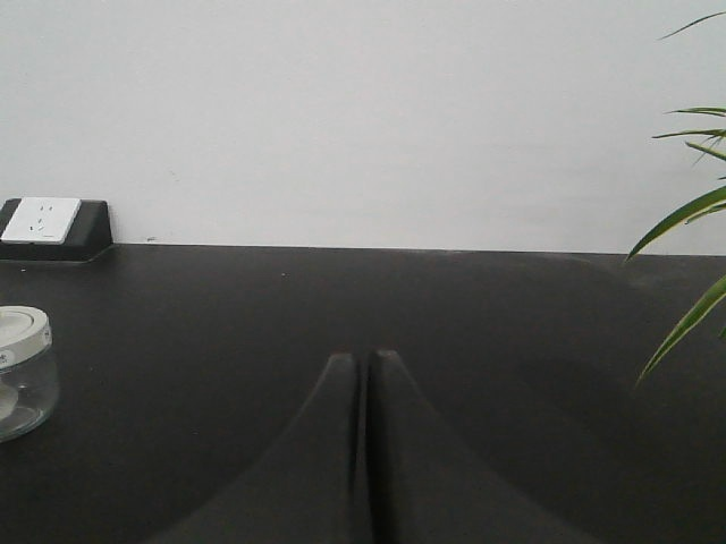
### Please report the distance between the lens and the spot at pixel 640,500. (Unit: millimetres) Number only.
371

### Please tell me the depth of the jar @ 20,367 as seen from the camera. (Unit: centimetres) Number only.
39.1

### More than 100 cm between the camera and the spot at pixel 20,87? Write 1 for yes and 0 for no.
0

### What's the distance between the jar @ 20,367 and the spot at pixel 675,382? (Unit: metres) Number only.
0.540

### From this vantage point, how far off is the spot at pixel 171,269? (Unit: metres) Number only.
0.756

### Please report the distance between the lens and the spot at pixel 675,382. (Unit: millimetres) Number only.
517

